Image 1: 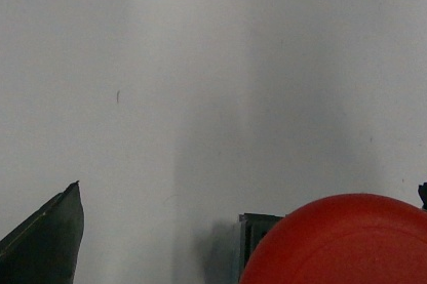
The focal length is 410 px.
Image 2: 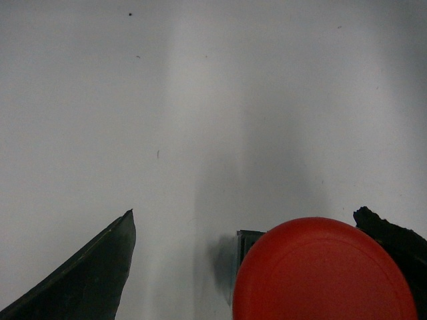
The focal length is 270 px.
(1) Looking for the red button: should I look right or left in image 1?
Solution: right
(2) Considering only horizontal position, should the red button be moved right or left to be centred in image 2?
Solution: left
